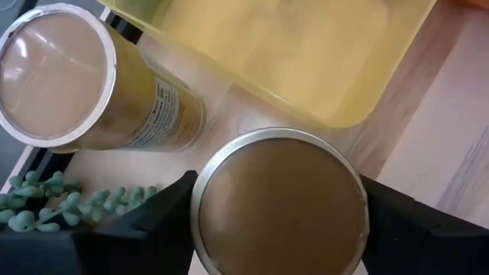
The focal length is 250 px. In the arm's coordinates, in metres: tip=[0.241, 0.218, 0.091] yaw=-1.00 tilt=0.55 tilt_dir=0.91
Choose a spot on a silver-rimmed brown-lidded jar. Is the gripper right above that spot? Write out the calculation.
Silver-rimmed brown-lidded jar: pixel (279, 202)
Where the gripper would land: (269, 183)
Offset right in the picture ≈ 0.007 m
Offset up in the picture ≈ -0.006 m
Picture right, in the arm's axes = (cos(yaw), sin(yaw)) = (cos(-1.00), sin(-1.00)) = (0.540, -0.841)
Picture up, in the arm's axes = (-sin(yaw), cos(yaw)) = (0.841, 0.540)
Move = offset right × picture right + offset up × picture up = 0.007 × (0.540, -0.841) + (-0.006) × (0.841, 0.540) = (-0.001, -0.009) m
New position = tip + move = (0.241, 0.218) + (-0.001, -0.009) = (0.240, 0.209) m
Distance to move = √((-0.001)² + (-0.009)²) = 0.009 m
Lined up (within 0.02 m)? 0.009 < 0.02, so yes
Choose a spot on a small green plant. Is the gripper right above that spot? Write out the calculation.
Small green plant: pixel (71, 202)
Where the gripper would land: (269, 183)
Offset right in the picture ≈ -0.137 m
Offset up in the picture ≈ -0.013 m
Picture right, in the arm's axes = (cos(yaw), sin(yaw)) = (cos(-1.00), sin(-1.00)) = (0.540, -0.841)
Picture up, in the arm's axes = (-sin(yaw), cos(yaw)) = (0.841, 0.540)
Move = offset right × picture right + offset up × picture up = -0.137 × (0.540, -0.841) + (-0.013) × (0.841, 0.540) = (-0.085, 0.108) m
New position = tip + move = (0.241, 0.218) + (-0.085, 0.108) = (0.156, 0.326) m
Distance to move = √((-0.085)² + 0.108²) = 0.137 m
Lined up (within 0.02 m)? 0.137 ≥ 0.02, so no
